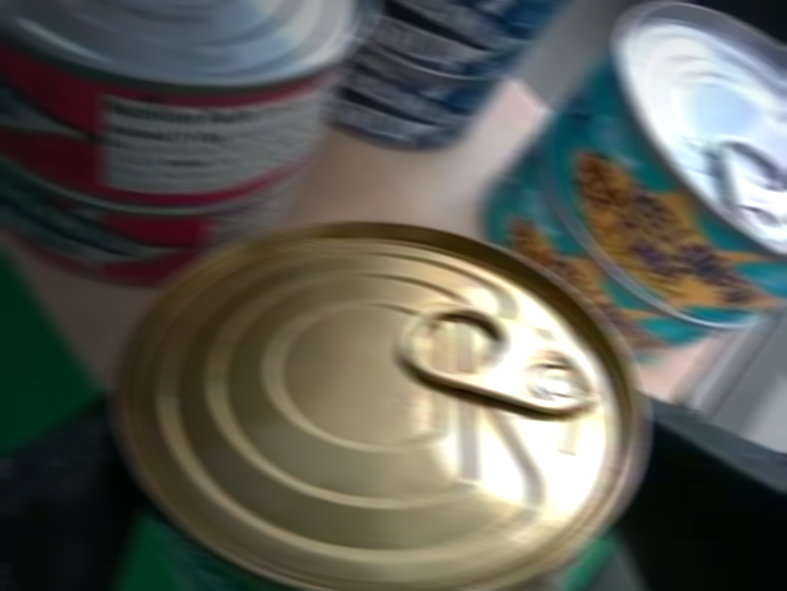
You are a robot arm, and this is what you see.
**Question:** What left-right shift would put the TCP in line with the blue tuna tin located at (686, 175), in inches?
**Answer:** 3 inches to the right.

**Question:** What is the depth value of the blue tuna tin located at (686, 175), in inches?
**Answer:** Around 5 inches.

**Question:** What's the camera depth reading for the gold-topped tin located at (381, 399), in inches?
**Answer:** Around 4 inches.

